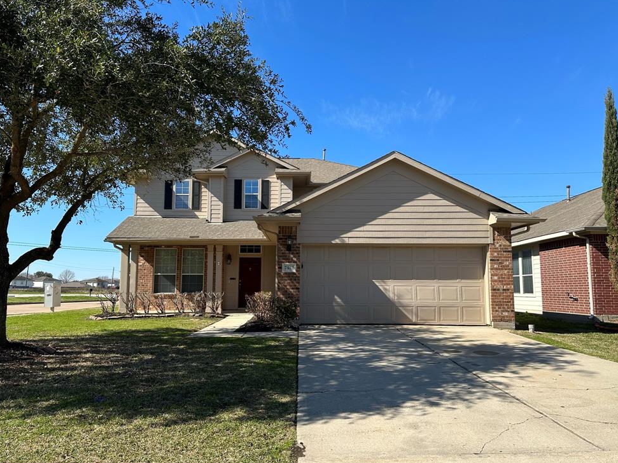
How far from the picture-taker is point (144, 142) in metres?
7.78

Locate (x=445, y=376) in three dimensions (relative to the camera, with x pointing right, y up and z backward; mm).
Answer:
(1964, -2090, -6079)

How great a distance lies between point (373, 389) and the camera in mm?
5446

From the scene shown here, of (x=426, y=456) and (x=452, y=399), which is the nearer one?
(x=426, y=456)

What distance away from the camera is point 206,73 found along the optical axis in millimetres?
7162

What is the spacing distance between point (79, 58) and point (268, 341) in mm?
6138

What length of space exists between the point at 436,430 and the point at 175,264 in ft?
44.2

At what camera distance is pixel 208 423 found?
407 cm

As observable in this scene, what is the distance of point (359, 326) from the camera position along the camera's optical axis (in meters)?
11.2

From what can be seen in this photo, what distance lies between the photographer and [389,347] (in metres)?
8.29

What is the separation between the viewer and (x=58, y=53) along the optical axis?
558 cm

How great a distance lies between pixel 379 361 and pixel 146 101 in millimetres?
5681

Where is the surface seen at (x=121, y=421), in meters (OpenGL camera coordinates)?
(-1.86, -1.88, -4.12)

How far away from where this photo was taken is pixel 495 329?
11.0 metres

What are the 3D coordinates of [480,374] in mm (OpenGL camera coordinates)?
(2525, -2109, -6222)

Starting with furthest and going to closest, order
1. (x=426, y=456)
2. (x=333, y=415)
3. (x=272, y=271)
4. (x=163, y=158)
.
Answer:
(x=272, y=271)
(x=163, y=158)
(x=333, y=415)
(x=426, y=456)

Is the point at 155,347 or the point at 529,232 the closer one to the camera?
the point at 155,347

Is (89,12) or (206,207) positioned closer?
(89,12)

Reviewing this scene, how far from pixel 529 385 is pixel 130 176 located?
9.11 meters

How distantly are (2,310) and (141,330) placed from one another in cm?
375

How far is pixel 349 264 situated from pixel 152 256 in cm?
814

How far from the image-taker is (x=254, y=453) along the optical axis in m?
3.45

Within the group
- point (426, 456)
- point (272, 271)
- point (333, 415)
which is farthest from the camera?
point (272, 271)
